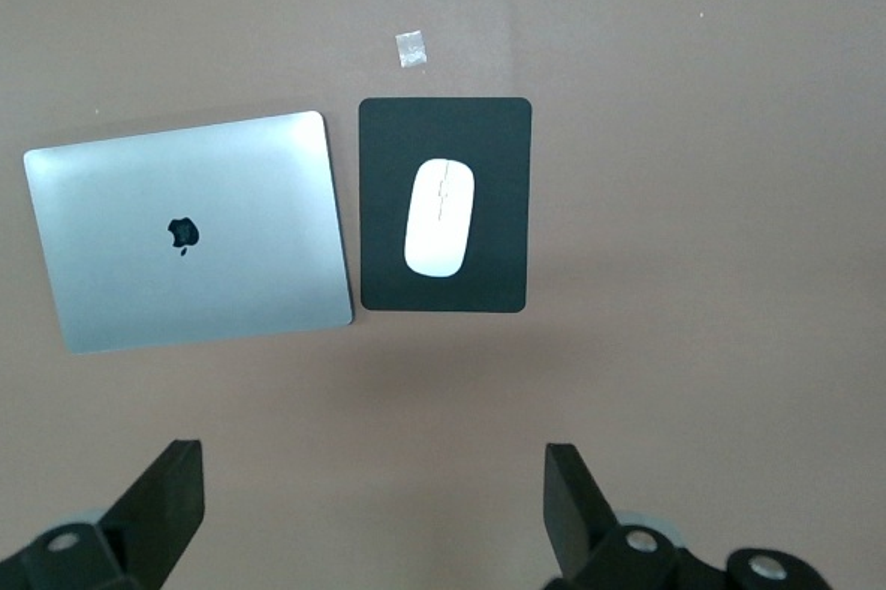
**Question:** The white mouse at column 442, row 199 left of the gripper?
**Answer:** No

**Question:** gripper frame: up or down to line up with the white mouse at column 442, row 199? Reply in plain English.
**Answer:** In the end effector's frame, pointing straight at the white mouse at column 442, row 199 requires the gripper to move up.

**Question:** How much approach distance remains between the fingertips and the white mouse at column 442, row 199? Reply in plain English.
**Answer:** The gripper's remaining advance to be level with the white mouse at column 442, row 199 is 400 mm.

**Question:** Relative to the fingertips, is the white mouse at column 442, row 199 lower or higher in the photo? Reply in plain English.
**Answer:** The white mouse at column 442, row 199 is higher in the photo.

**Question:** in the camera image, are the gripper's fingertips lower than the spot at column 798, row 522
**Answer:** No.

